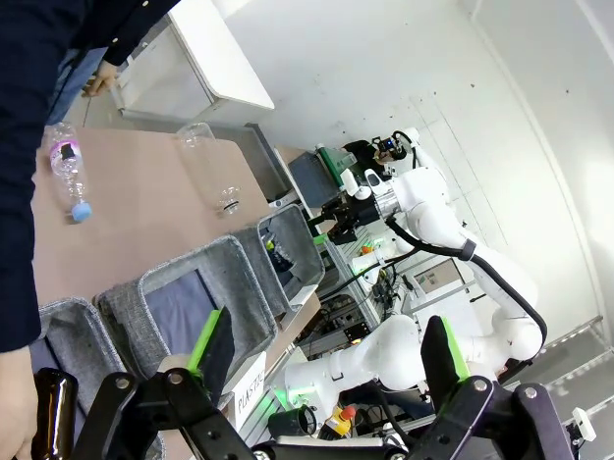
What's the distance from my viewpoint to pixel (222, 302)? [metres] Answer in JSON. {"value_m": 0.68}
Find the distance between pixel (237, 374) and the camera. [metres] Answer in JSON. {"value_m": 0.56}
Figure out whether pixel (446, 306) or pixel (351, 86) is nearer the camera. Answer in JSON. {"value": "pixel (446, 306)"}
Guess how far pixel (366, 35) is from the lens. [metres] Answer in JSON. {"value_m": 2.53}
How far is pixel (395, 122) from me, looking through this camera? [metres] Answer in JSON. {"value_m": 2.72}
